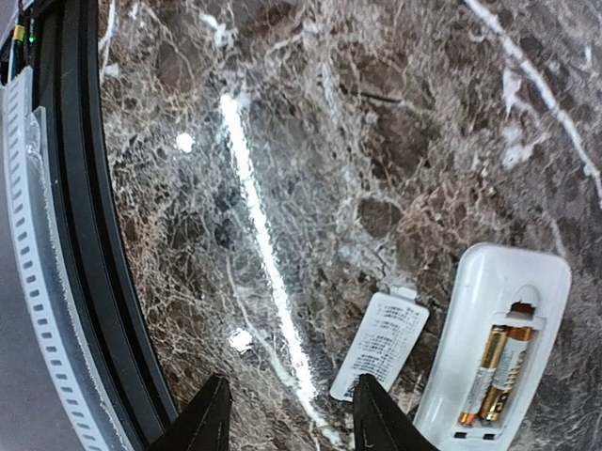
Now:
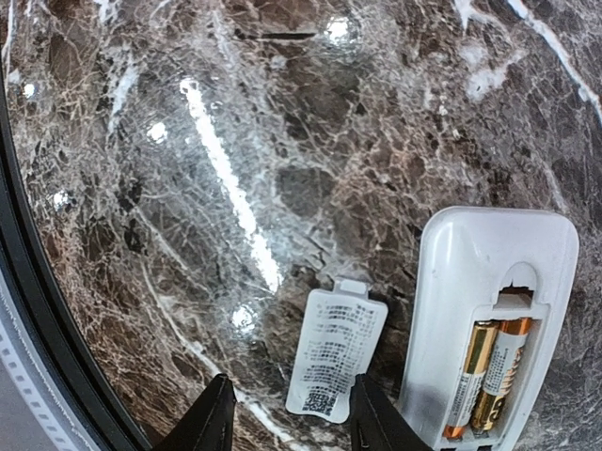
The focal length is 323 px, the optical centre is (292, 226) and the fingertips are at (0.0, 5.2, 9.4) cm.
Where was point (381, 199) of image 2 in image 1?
[433, 232]
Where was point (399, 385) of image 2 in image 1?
[426, 378]
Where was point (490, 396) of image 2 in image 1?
[497, 390]
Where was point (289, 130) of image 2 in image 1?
[373, 170]
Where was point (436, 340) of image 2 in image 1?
[463, 337]
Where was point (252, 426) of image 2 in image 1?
[293, 410]
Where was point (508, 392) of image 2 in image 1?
[511, 388]
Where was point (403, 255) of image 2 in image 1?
[442, 275]
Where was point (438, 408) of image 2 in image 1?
[458, 394]
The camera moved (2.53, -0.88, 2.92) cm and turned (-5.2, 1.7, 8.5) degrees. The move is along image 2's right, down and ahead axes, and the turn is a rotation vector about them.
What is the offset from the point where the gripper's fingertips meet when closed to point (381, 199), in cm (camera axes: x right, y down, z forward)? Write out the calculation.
Same point in image 1: (433, 232)
Lens distortion: too large to triangulate
Estimated depth ~ 9.2 cm
Right of the camera = (x - centre x) * depth / focal length = (381 - 292) * 9.2 / 323 = 2.5 cm
Down from the camera = (y - centre y) * depth / focal length = (199 - 226) * 9.2 / 323 = -0.8 cm
From the fingertips = (right, down, depth) - fingertips = (2.5, -0.8, 9.2) - (0.0, 5.2, 9.4) = (2.5, -6.0, -0.2) cm
Would the fingertips close on that exact spot? no
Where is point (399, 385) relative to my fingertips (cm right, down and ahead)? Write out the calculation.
Same point in image 1: (426, 378)
Lens distortion: large, but it mostly cancels out here
Without the rotation = (426, 378) rotated by (5.2, -1.7, -8.5) degrees = (428, 323)
Parallax in y = 323 - 385 = -62 px
Pixels from centre = 323 - 226 = 97 px
Depth = (focal length * move down - pixels from centre * move ahead) / parallax = (323 * (-0.88) - 97 * 2.92) / (-62) = (-284.24 - 283.24) / (-62) = -567.48 / (-62) = 9.2 cm
Right of the camera ~ 3.5 cm
Down from the camera ~ 5.1 cm
From the fingertips = (right, down, depth) - fingertips = (3.5, 5.1, 9.2) - (0.0, 5.2, 9.4) = (3.5, -0.1, -0.2) cm
Would the fingertips close on that exact spot? maybe
